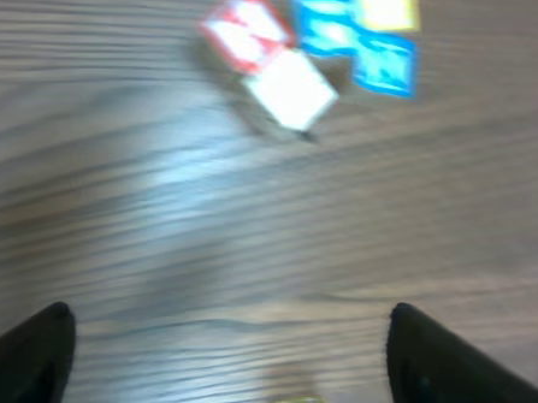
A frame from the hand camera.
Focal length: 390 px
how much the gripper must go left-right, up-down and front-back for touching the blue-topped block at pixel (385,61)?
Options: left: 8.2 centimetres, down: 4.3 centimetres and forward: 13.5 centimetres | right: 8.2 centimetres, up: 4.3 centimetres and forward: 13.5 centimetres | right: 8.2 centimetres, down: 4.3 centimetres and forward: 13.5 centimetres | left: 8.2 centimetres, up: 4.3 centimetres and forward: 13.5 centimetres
right: 8.2 centimetres, up: 4.3 centimetres and forward: 13.5 centimetres
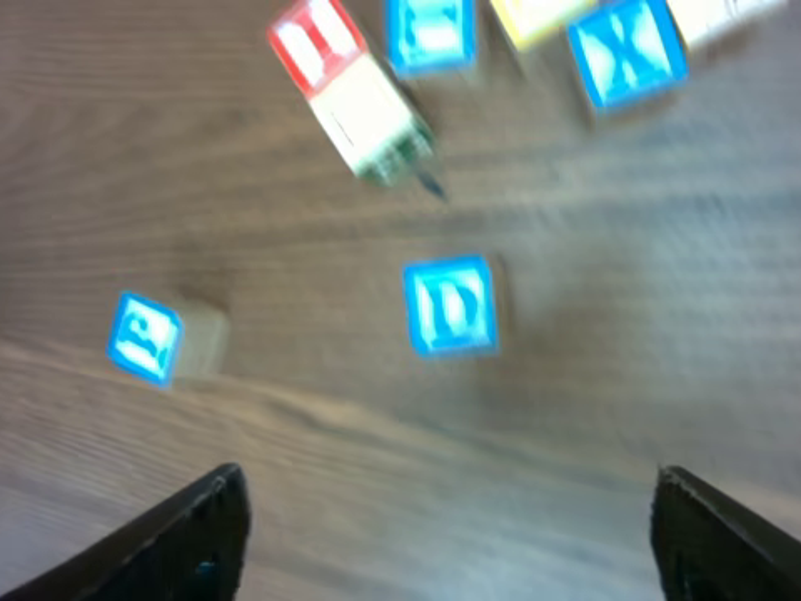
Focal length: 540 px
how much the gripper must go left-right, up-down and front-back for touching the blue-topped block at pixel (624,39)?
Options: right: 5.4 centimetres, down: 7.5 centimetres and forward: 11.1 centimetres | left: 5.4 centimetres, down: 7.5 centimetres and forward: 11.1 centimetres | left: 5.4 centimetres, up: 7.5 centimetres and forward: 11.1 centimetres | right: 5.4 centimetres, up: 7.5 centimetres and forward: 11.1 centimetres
right: 5.4 centimetres, up: 7.5 centimetres and forward: 11.1 centimetres
